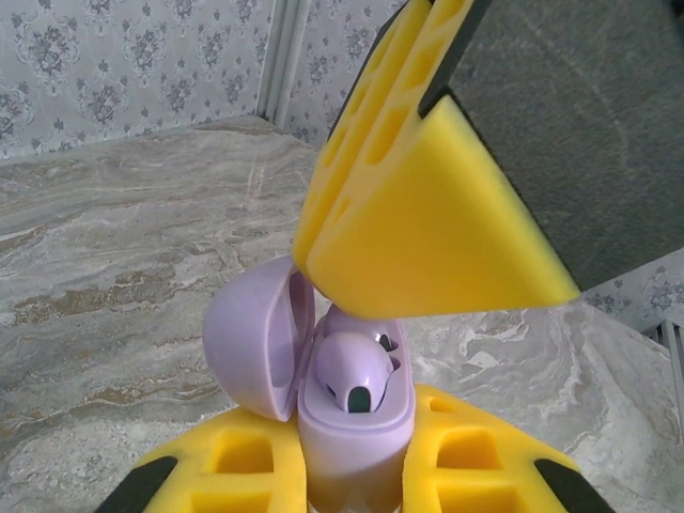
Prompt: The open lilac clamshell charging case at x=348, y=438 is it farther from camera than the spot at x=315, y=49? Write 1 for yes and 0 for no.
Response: 0

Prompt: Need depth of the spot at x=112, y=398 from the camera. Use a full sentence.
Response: From the lens, the spot at x=112, y=398 is about 277 millimetres away.

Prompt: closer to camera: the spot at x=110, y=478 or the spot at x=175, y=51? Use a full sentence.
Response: In the comparison between the spot at x=110, y=478 and the spot at x=175, y=51, the closer to the camera is the spot at x=110, y=478.

